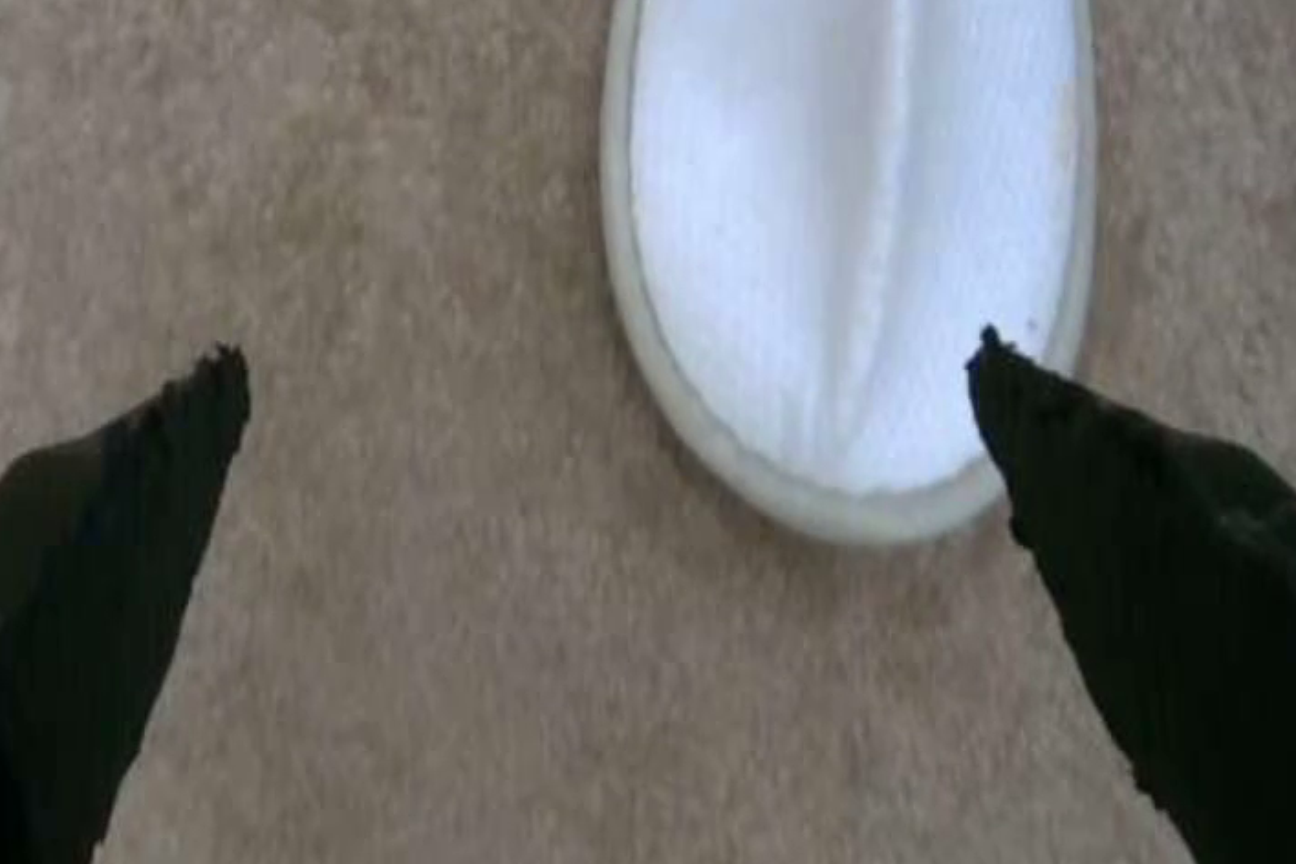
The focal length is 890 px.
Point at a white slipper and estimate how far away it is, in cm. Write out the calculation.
Location: (861, 90)
Opposite edges: (601, 135), (1095, 135)
Span in pixels = 1095 - 601 = 494 px
True span: about 11.8 cm
Depth = focal length * true span / span in pixels = 890 * 11.8 / 494 = 21.3 cm
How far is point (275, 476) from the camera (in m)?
0.208
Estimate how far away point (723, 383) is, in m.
0.195
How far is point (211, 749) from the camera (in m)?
0.200
